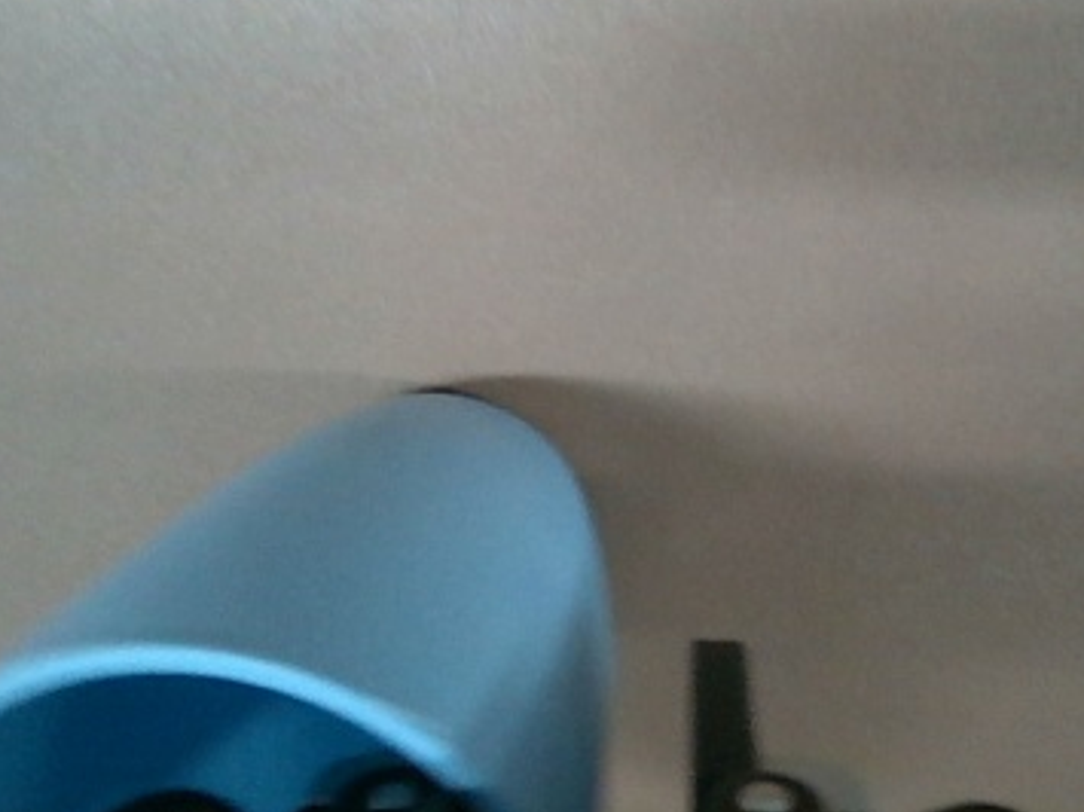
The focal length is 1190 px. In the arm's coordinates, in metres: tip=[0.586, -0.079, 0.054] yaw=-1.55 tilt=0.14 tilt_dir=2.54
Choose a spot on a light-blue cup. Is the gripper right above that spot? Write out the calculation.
Light-blue cup: at (383, 593)
Where the gripper would land: (607, 756)
Error right in the picture ~ -0.020 m
Error up in the picture ~ 0.037 m
Picture right, in the arm's axes = (cos(yaw), sin(yaw)) = (cos(-1.55), sin(-1.55)) = (0.021, -1.000)
Picture up, in the arm's axes = (-sin(yaw), cos(yaw)) = (1.000, 0.021)
Move = error right * picture right + error up * picture up = -0.020 * (0.021, -1.000) + 0.037 * (1.000, 0.021) = (0.037, 0.021) m
New position = tip + move = (0.586, -0.079) + (0.037, 0.021) = (0.623, -0.058) m
Length of the move = sqrt(0.037**2 + 0.021**2) = 0.043 m
Lined up (within 0.02 m)? 0.043 >= 0.02, so no
